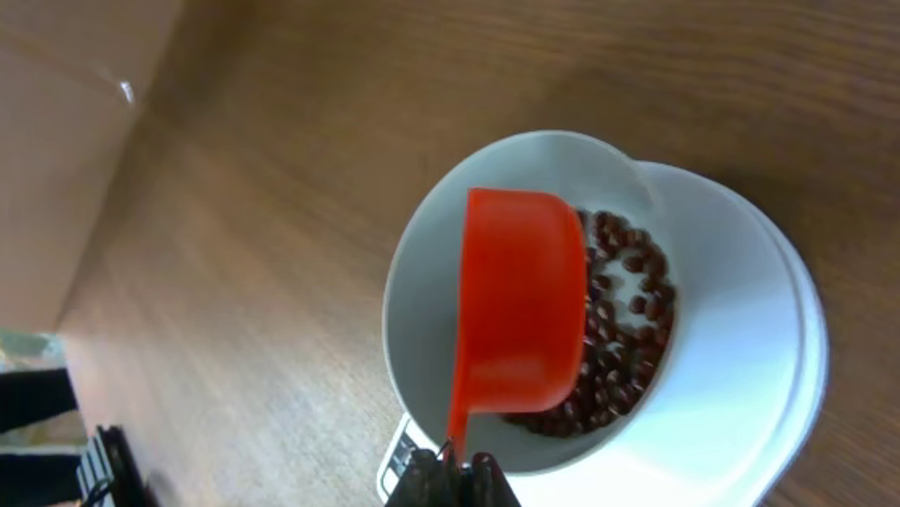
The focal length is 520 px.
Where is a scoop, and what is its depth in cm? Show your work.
Location: (522, 265)
Opposite edges: (513, 411), (530, 191)
Span in the image = sqrt((530 - 513)**2 + (411 - 191)**2) = 221 px
True span ~ 5.9 cm
Distance from the camera = focal length * true span / span in the image = 520 * 5.9 / 221 = 13.9 cm
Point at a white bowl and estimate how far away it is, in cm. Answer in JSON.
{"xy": [560, 162], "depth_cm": 19.4}
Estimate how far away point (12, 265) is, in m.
0.76
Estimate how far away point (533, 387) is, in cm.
13.0
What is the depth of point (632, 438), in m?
0.19
